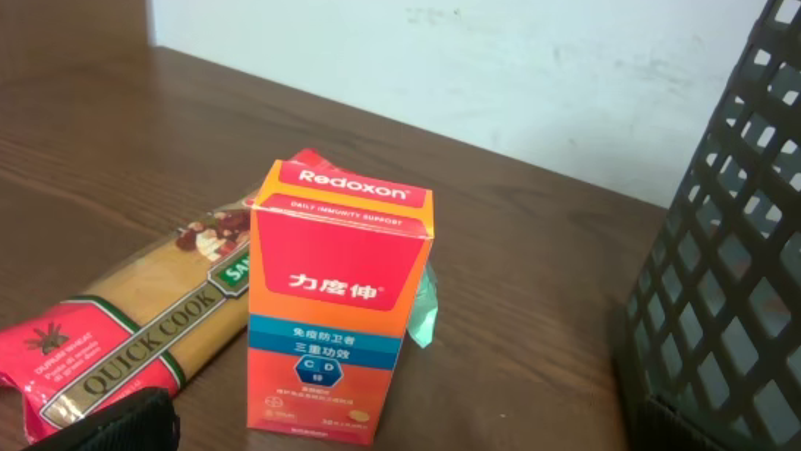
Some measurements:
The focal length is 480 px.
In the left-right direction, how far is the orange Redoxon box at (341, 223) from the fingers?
23 mm left
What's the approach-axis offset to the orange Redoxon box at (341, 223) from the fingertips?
91 mm
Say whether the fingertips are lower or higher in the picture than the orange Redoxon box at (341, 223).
lower
